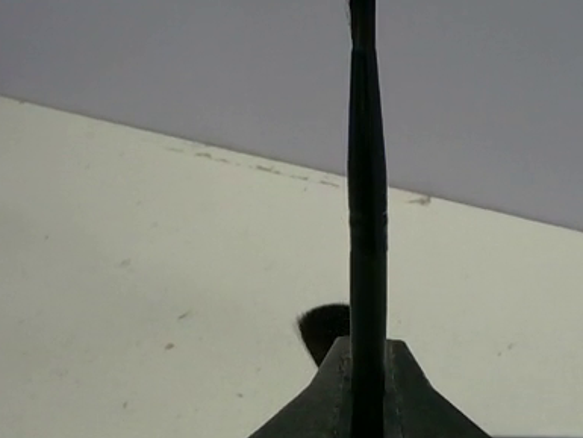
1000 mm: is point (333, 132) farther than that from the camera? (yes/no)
No.
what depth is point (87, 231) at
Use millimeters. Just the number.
533
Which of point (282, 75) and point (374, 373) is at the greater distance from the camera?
point (282, 75)
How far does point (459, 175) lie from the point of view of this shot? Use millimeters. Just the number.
435
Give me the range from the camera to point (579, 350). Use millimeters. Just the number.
320
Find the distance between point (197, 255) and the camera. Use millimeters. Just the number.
472
